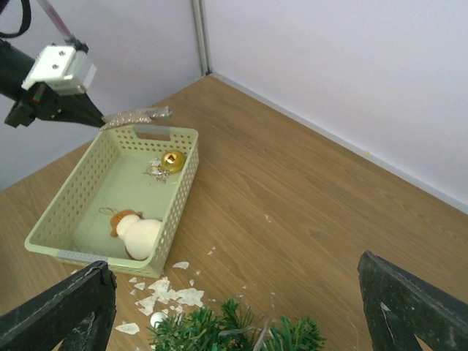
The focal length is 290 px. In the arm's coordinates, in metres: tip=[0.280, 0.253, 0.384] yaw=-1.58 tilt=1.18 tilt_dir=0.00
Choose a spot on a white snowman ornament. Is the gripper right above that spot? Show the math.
White snowman ornament: pixel (140, 235)
Where the gripper would land: below the picture
Error right in the picture ≈ -0.176 m
Error up in the picture ≈ 0.212 m
Picture right, in the arm's axes = (cos(yaw), sin(yaw)) = (cos(-1.58), sin(-1.58)) = (-0.009, -1.000)
Picture up, in the arm's axes = (-sin(yaw), cos(yaw)) = (1.000, -0.009)
Move = error right × picture right + error up × picture up = -0.176 × (-0.009, -1.000) + 0.212 × (1.000, -0.009) = (0.214, 0.174) m
Target = tip + move = (0.280, 0.253) + (0.214, 0.174) = (0.494, 0.427) m
Distance to move = √(0.214² + 0.174²) = 0.276 m
Lined up (within 0.02 m)? 0.276 ≥ 0.02, so no
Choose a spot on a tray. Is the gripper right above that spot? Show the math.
Tray: pixel (179, 194)
Where the gripper would land: below the picture
Error right in the picture ≈ -0.109 m
Error up in the picture ≈ 0.272 m
Picture right, in the arm's axes = (cos(yaw), sin(yaw)) = (cos(-1.58), sin(-1.58)) = (-0.009, -1.000)
Picture up, in the arm's axes = (-sin(yaw), cos(yaw)) = (1.000, -0.009)
Move = error right × picture right + error up × picture up = -0.109 × (-0.009, -1.000) + 0.272 × (1.000, -0.009) = (0.273, 0.107) m
Target = tip + move = (0.280, 0.253) + (0.273, 0.107) = (0.553, 0.360) m
Distance to move = √(0.273² + 0.107²) = 0.293 m
Lined up (within 0.02 m)? 0.293 ≥ 0.02, so no
